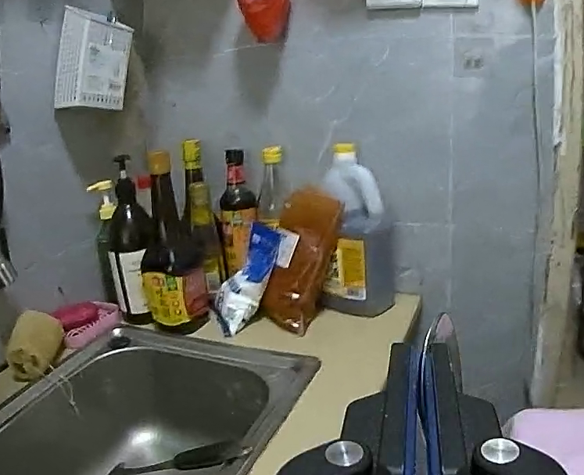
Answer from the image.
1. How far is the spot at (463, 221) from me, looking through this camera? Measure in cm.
71.4 cm
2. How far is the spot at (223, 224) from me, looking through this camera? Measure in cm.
81.0 cm
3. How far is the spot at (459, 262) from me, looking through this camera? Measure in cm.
73.4 cm
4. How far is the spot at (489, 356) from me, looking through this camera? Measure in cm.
75.7 cm
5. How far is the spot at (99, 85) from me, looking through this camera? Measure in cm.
70.6 cm
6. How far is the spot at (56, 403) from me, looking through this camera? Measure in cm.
58.3 cm
